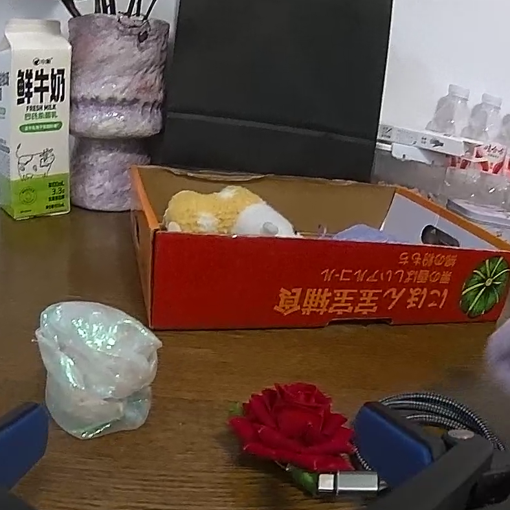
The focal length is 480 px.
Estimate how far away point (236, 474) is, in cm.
21.1
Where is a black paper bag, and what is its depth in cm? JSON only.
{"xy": [277, 64], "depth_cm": 50.8}
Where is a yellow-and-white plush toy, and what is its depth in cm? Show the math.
Location: (235, 210)
Opposite edges: (167, 208), (278, 211)
Apparent span = sqrt((278 - 167)^2 + (211 - 208)^2) = 111 px
True span ≈ 10.6 cm
Distance from the camera = focal length * true span / apparent span = 480 * 10.6 / 111 = 45.8 cm
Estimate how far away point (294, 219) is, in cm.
54.9
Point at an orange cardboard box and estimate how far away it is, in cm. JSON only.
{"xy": [199, 280], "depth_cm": 31.1}
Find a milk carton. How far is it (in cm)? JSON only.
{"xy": [33, 58], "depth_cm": 45.9}
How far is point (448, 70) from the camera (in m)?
0.60
